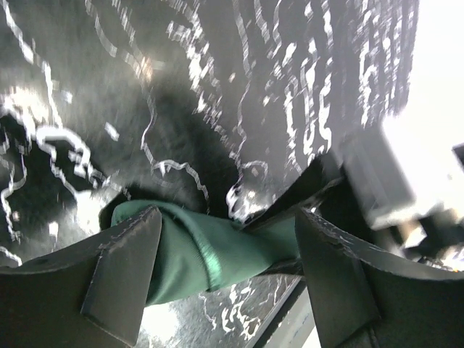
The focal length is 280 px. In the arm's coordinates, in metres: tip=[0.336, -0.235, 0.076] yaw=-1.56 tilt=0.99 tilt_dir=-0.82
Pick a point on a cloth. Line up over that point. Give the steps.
Cloth: at (205, 253)
Spot straight below the gripper: (160, 188)
Error right in the image ≈ 0.005 m
Error up in the image ≈ -0.036 m
Image right, in the arm's axes = (cos(yaw), sin(yaw)) = (cos(-1.56), sin(-1.56)) = (0.011, -1.000)
Image up, in the arm's axes = (-sin(yaw), cos(yaw)) = (1.000, 0.011)
Move = error right × image right + error up × image up = 0.005 × (0.011, -1.000) + (-0.036) × (1.000, 0.011) = (-0.036, -0.005) m
Target = tip + move = (0.336, -0.235) + (-0.036, -0.005) = (0.300, -0.240) m
Distance to move = √((-0.036)² + (-0.005)²) = 0.036 m
Already lined up (within 0.02 m)? 0.036 ≥ 0.02, so no
